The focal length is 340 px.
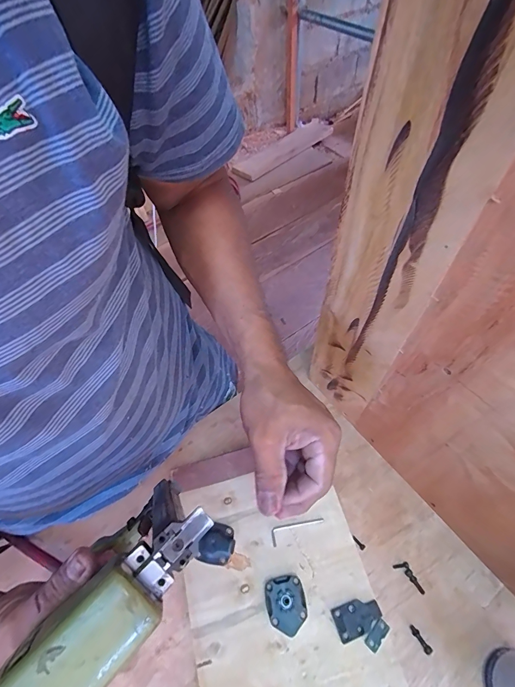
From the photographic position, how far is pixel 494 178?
0.183 metres

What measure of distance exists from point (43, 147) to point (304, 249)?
66.36 inches

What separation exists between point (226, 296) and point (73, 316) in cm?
15.0

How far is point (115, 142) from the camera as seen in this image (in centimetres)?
17.2

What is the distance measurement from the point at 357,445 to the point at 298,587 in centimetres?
19.0

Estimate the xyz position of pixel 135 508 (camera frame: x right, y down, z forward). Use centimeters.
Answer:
(-16.6, 22.4, 46.6)

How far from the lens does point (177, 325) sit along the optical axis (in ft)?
1.236

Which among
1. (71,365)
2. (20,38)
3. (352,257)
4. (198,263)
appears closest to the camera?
(20,38)

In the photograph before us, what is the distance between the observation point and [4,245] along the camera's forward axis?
0.157m

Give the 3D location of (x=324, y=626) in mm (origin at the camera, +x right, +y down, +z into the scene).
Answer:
(74, 312, 376)

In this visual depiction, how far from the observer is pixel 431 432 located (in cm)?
35.4

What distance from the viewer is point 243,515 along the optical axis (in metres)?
0.440

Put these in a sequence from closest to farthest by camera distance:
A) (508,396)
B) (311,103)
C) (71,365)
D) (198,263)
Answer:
(71,365) < (508,396) < (198,263) < (311,103)

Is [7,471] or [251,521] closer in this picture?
[7,471]

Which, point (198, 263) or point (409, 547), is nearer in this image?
point (198, 263)

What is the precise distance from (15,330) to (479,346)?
29.7cm

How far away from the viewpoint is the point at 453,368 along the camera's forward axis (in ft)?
0.923

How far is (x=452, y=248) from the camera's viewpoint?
224 mm

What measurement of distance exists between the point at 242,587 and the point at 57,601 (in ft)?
0.798

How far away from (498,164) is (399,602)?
44.6 cm

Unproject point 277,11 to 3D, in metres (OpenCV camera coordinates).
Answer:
(0.114, -1.851, 1.905)

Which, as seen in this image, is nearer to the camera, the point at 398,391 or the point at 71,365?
the point at 71,365

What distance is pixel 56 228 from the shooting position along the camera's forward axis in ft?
0.561
